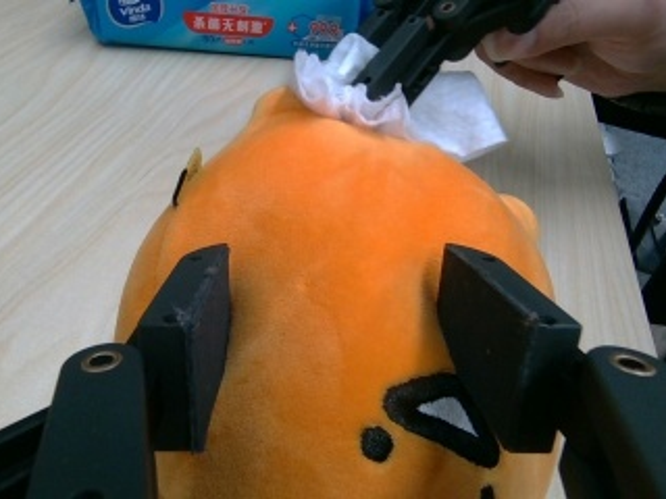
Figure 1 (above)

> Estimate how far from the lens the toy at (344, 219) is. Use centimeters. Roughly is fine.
10cm
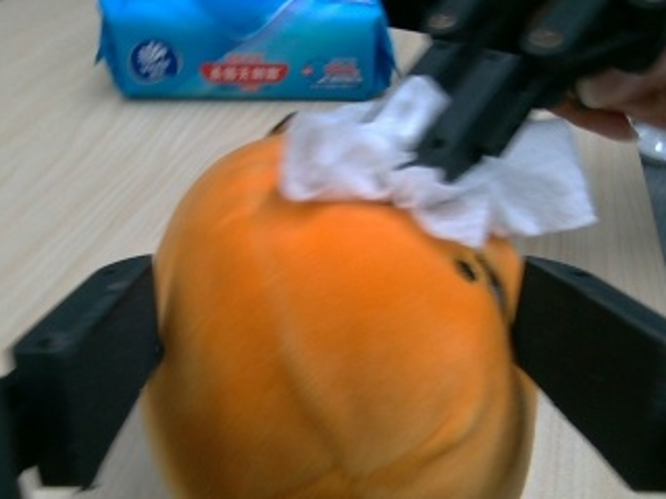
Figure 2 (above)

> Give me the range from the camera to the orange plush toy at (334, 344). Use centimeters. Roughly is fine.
9cm
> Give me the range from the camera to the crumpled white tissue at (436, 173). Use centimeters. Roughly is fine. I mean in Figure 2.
10cm
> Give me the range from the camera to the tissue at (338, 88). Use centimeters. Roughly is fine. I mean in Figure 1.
13cm
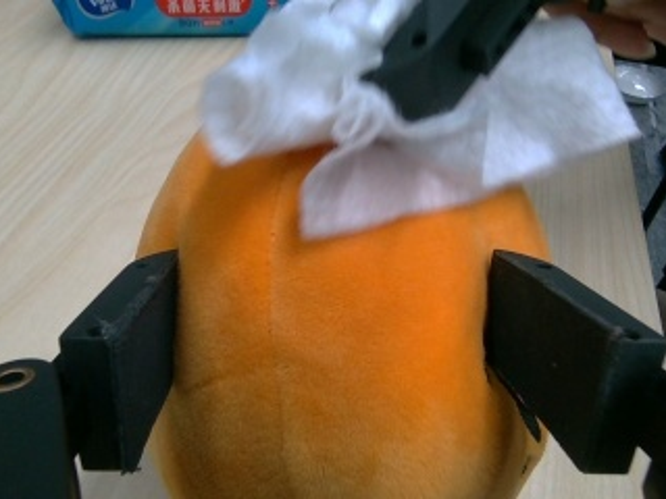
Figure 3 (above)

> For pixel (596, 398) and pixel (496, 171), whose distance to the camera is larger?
pixel (496, 171)
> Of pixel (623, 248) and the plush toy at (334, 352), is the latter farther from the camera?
no
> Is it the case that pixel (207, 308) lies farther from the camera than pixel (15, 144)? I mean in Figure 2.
no
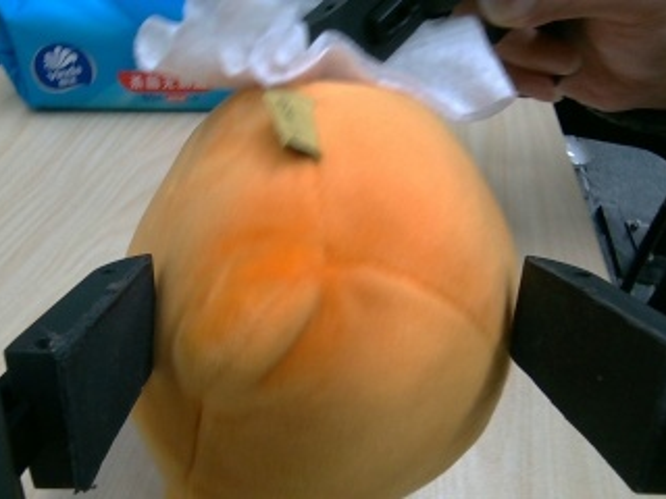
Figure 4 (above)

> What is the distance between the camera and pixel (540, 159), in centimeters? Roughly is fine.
32cm
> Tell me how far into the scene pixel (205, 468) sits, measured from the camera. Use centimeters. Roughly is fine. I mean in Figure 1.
8cm
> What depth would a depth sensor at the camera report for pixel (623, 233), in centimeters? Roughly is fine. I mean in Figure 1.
26cm
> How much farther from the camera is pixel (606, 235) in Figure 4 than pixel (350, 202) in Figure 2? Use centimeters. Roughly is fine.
117cm
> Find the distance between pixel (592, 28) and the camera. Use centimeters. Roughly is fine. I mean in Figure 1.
18cm
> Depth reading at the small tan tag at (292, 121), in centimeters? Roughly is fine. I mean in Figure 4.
8cm
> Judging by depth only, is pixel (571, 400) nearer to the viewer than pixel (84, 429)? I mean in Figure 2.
no
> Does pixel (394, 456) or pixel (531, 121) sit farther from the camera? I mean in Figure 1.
pixel (531, 121)
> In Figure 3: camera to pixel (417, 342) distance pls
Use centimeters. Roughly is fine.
7cm
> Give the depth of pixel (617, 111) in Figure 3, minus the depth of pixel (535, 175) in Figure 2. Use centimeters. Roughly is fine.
-2cm
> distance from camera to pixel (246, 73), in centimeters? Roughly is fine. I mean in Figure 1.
31cm
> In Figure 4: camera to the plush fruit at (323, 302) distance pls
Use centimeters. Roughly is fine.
8cm
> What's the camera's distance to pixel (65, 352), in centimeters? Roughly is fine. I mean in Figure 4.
6cm
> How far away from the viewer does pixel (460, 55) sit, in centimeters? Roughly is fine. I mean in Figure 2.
12cm
